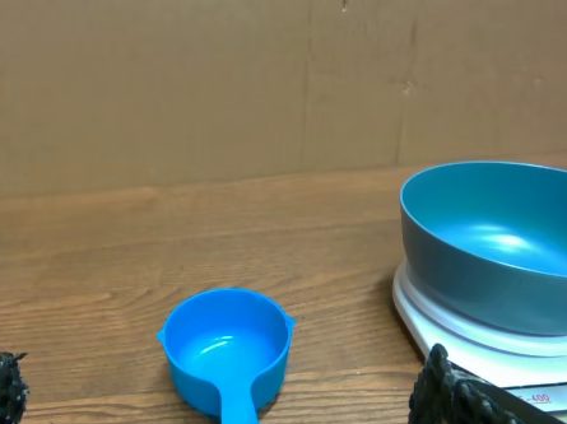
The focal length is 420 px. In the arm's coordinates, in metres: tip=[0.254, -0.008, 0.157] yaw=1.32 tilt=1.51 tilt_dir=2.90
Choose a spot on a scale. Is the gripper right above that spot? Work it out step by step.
Scale: at (565, 371)
Where the gripper would land: below the image
Gap right in the image ≈ 0.214 m
Gap up in the image ≈ 0.122 m
Image right, in the arm's axes = (cos(yaw), sin(yaw)) = (cos(1.32), sin(1.32)) = (0.248, 0.969)
Image up, in the arm's axes = (-sin(yaw), cos(yaw)) = (-0.969, 0.248)
Move = gap right × image right + gap up × image up = 0.214 × (0.248, 0.969) + 0.122 × (-0.969, 0.248) = (-0.065, 0.238) m
Target = tip + move = (0.254, -0.008) + (-0.065, 0.238) = (0.189, 0.230) m
Length of the move = √((-0.065)² + 0.238²) = 0.247 m
Lined up (within 0.02 m)? 0.247 ≥ 0.02, so no
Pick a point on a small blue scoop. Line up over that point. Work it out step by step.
Small blue scoop: at (226, 335)
Where the gripper would land: below the image
Gap right in the image ≈ -0.006 m
Gap up in the image ≈ 0.176 m
Image right, in the arm's axes = (cos(yaw), sin(yaw)) = (cos(1.32), sin(1.32)) = (0.248, 0.969)
Image up, in the arm's axes = (-sin(yaw), cos(yaw)) = (-0.969, 0.248)
Move = gap right × image right + gap up × image up = -0.006 × (0.248, 0.969) + 0.176 × (-0.969, 0.248) = (-0.172, 0.038) m
Target = tip + move = (0.254, -0.008) + (-0.172, 0.038) = (0.082, 0.030) m
Length of the move = √((-0.172)² + 0.038²) = 0.176 m
Lined up to begin with (within 0.02 m)? 0.176 ≥ 0.02, so no
